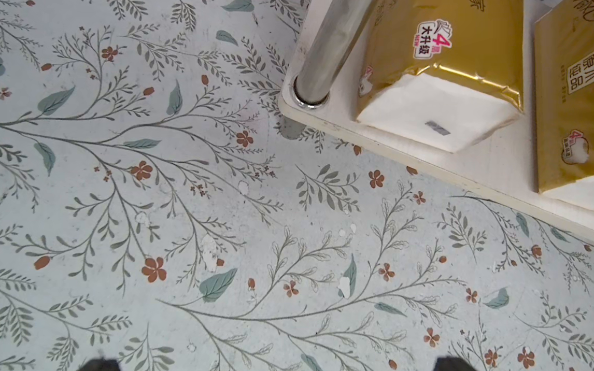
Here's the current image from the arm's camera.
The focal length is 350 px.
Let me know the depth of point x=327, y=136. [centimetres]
Point x=327, y=136 sits about 32.4 cm away.

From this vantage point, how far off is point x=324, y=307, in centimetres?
Its depth is about 28.6 cm.

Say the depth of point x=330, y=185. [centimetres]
31.3 cm, roughly.

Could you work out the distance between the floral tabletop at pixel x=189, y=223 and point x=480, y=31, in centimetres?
Around 23.5 cm, point to point.

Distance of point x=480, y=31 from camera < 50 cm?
Yep.

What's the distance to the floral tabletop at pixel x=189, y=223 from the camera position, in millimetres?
I'd say 277 mm.

